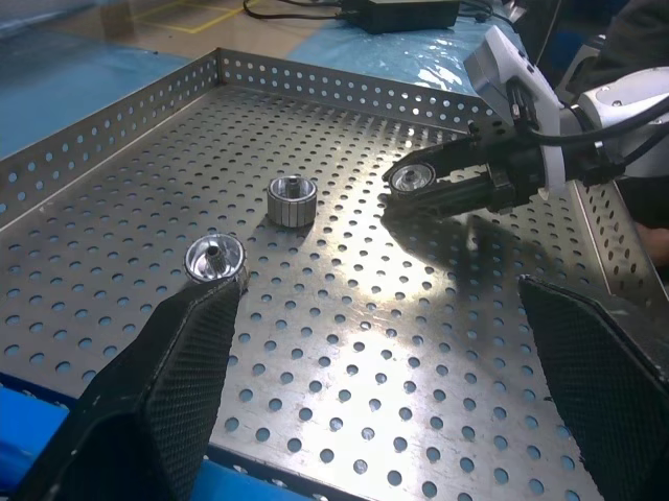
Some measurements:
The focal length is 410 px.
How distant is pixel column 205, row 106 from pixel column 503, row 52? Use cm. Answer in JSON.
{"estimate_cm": 31.2}
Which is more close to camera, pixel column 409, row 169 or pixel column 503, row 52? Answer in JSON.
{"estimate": "pixel column 503, row 52"}
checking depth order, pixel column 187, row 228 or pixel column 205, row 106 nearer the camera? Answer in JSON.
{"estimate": "pixel column 187, row 228"}
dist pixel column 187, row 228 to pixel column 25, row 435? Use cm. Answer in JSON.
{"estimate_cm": 18.1}
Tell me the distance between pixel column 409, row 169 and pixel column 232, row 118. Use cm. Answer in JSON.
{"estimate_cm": 20.7}
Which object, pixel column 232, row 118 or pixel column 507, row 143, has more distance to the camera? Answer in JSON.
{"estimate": "pixel column 232, row 118"}
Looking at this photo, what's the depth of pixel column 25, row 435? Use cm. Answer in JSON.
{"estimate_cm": 11.7}
